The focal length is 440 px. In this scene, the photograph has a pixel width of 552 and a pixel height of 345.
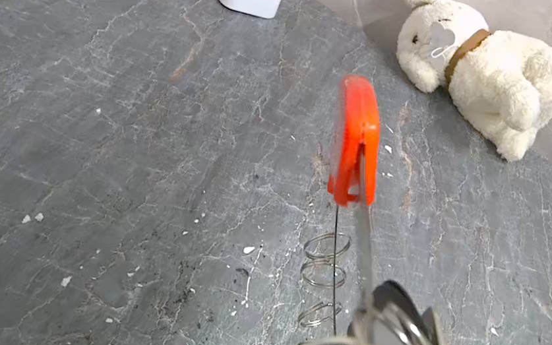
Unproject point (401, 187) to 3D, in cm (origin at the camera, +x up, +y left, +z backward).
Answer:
(-1.5, -13.7, -45.9)

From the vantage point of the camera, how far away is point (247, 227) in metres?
0.384

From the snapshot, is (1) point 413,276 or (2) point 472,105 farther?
(2) point 472,105

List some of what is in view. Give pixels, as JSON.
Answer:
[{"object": "key ring", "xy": [357, 135]}]

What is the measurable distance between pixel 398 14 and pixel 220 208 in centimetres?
44.0

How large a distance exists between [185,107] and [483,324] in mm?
339

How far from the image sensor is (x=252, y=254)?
37.0 centimetres

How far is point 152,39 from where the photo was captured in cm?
50.6

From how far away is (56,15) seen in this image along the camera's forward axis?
0.490 m

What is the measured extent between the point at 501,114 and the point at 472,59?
7.9cm

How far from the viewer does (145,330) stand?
1.043 feet

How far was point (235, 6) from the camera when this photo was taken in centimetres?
57.6

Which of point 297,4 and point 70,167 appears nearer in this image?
point 70,167

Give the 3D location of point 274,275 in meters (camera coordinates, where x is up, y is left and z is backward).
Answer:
(-0.076, -0.002, -0.363)

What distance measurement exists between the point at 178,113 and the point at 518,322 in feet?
1.220

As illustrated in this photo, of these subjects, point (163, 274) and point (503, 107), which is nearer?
point (163, 274)

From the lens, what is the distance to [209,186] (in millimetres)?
402

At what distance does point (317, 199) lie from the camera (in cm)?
42.1
